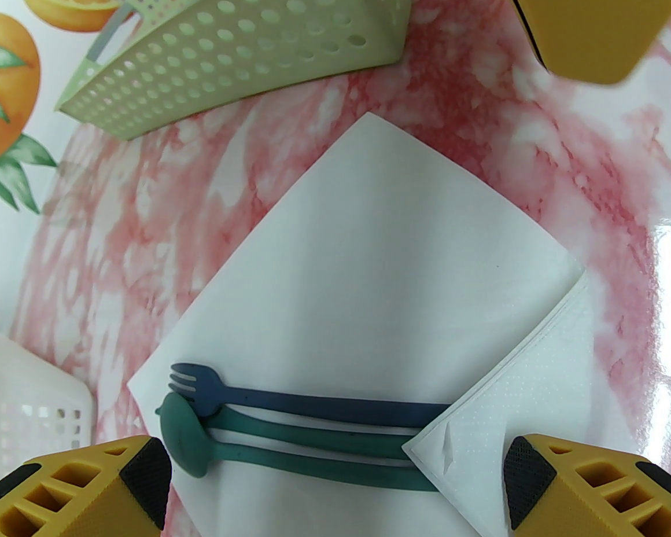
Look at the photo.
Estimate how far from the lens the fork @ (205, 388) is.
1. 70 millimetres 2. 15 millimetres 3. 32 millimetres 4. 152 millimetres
4. 152 millimetres
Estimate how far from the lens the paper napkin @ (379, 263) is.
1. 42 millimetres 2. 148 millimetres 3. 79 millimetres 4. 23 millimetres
2. 148 millimetres
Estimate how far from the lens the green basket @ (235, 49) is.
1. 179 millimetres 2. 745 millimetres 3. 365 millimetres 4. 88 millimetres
1. 179 millimetres
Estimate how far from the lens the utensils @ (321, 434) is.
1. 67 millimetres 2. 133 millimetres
2. 133 millimetres
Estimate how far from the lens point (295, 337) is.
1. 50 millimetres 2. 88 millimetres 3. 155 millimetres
3. 155 millimetres
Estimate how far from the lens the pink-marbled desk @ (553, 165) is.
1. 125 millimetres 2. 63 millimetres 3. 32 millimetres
1. 125 millimetres
